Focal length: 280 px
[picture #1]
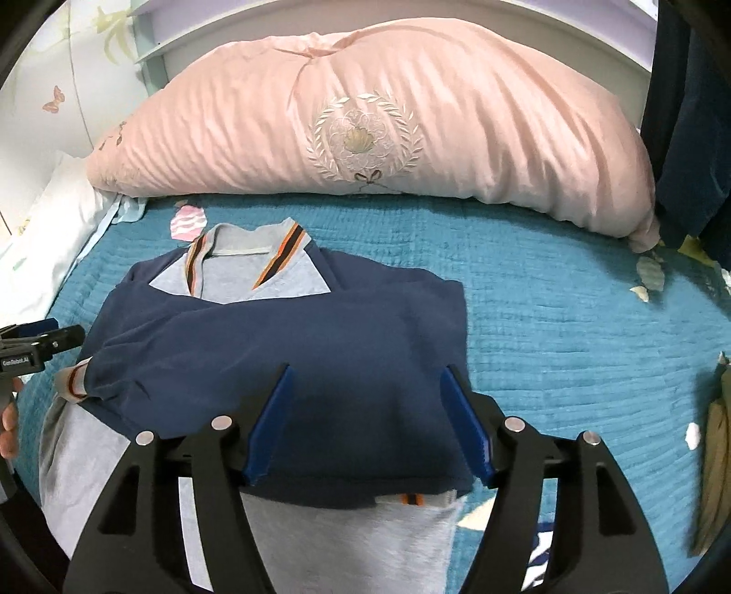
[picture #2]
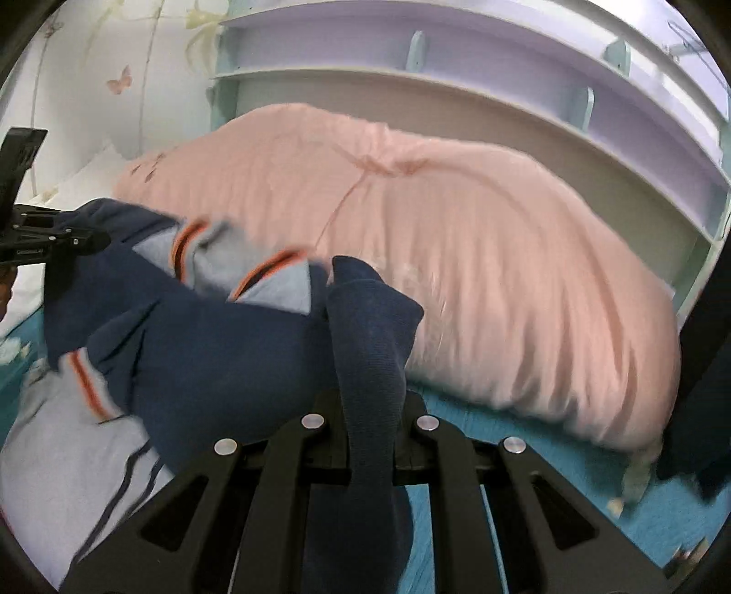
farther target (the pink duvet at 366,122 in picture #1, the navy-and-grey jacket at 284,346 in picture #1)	the pink duvet
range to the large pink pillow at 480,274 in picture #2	24 centimeters
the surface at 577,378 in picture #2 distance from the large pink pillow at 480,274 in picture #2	16 centimeters
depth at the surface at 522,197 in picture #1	31 centimeters
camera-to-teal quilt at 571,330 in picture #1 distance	24 centimeters
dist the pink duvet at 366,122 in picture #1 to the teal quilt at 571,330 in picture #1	31 centimeters
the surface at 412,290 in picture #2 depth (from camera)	27 centimeters
